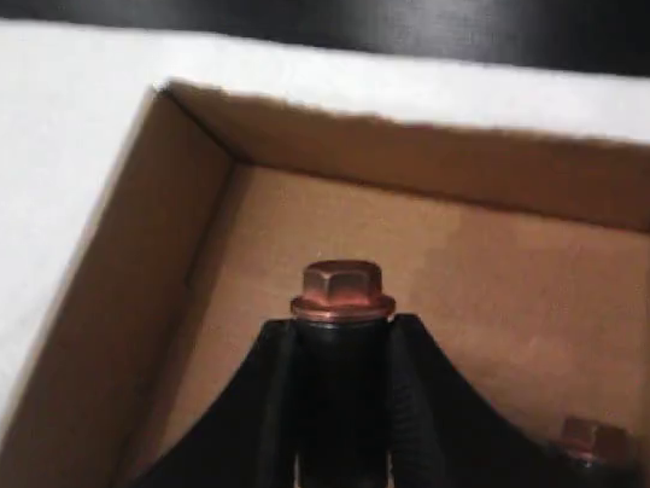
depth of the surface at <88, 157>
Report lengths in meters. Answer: 0.256 m
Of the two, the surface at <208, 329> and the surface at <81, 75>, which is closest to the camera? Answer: the surface at <208, 329>
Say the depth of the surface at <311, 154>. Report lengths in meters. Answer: 0.208 m
